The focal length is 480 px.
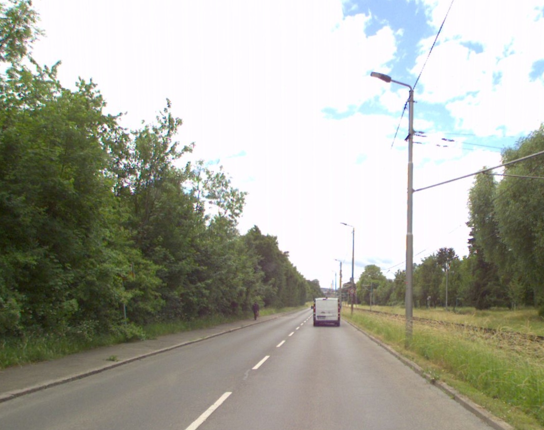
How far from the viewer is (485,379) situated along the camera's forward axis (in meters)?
7.24

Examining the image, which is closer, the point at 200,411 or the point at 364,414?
the point at 364,414

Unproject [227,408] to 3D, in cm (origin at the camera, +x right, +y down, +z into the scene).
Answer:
(-62, 270, 662)

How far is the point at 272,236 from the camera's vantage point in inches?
3083

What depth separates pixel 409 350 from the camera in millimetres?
13554

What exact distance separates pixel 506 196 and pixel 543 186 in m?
2.87

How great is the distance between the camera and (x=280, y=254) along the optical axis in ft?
261

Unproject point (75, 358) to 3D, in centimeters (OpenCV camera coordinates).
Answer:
(-504, 371, 1266)

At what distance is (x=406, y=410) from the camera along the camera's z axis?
20.3ft

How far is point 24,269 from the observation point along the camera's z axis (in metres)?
14.6

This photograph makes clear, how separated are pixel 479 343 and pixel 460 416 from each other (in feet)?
8.81

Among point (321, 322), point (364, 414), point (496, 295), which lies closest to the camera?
point (364, 414)

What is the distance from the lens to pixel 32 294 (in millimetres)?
14066

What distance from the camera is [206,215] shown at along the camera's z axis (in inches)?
1194

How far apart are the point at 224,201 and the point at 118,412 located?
34.5 meters

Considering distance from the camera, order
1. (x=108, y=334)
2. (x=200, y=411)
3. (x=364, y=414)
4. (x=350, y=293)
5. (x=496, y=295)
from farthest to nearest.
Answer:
(x=496, y=295), (x=350, y=293), (x=108, y=334), (x=200, y=411), (x=364, y=414)

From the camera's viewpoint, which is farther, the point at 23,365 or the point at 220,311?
the point at 220,311

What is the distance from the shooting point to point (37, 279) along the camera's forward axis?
1427 centimetres

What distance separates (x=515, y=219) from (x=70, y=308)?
35624 millimetres

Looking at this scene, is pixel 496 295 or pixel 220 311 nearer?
pixel 220 311

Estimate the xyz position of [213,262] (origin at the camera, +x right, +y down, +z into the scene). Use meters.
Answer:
(-3.43, 2.92, 29.99)

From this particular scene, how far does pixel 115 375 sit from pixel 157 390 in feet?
7.99

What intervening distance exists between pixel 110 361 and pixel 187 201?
1529 centimetres
